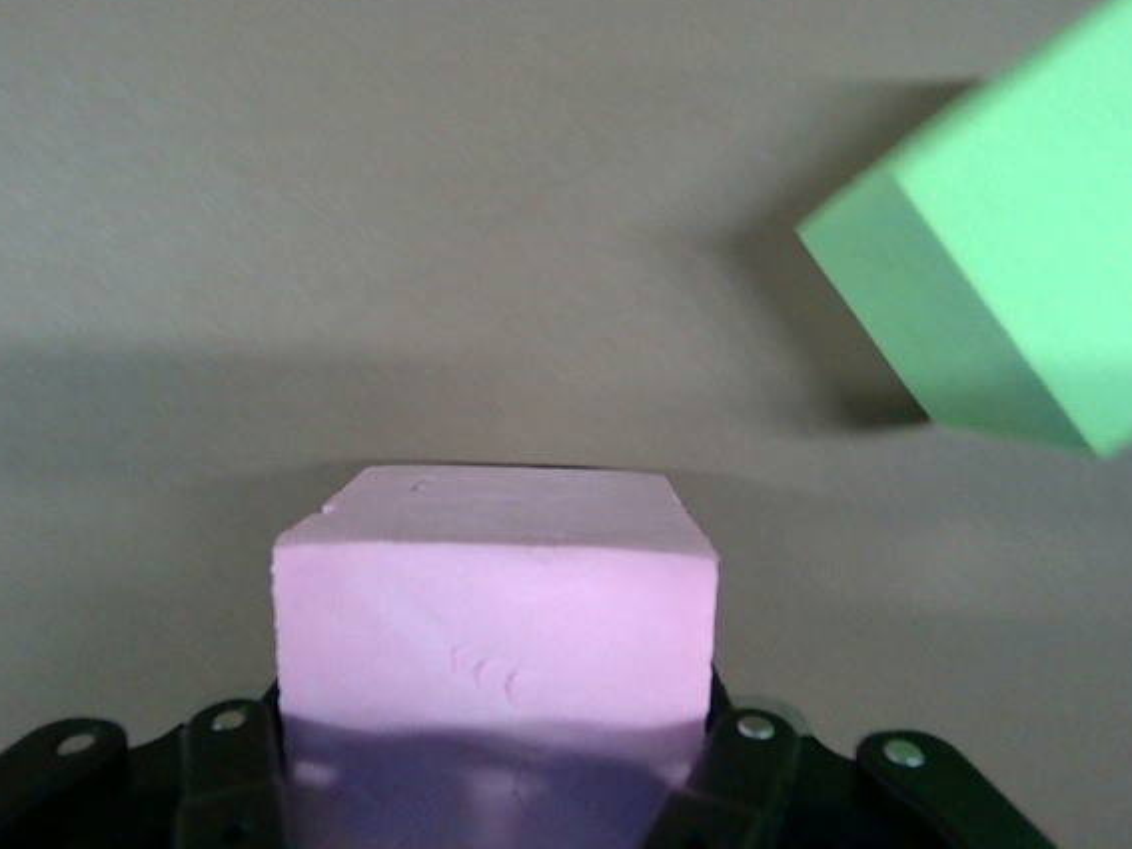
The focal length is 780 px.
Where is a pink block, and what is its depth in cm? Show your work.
Position in the image: (498, 628)
Endpoints: (278, 657), (711, 657)
Span in the image = 711 − 278 = 433 px
True span ≈ 6.1 cm
Depth = focal length × true span / span in the image = 780 × 6.1 / 433 = 11.0 cm
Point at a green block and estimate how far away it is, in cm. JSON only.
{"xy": [1007, 254], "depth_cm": 12.5}
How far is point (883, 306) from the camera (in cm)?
16.5
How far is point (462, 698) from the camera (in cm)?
10.7
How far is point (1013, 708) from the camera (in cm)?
19.1
